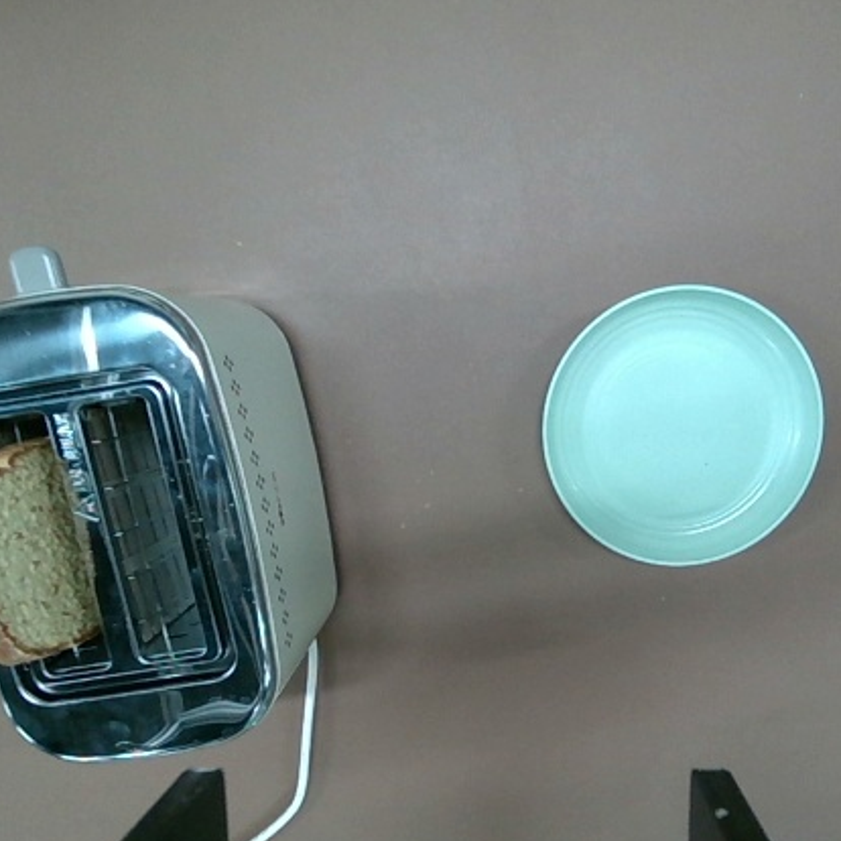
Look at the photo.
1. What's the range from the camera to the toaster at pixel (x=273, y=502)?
around 45.1 cm
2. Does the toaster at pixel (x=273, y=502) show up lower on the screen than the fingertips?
no
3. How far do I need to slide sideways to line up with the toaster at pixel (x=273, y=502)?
left 12.6 cm
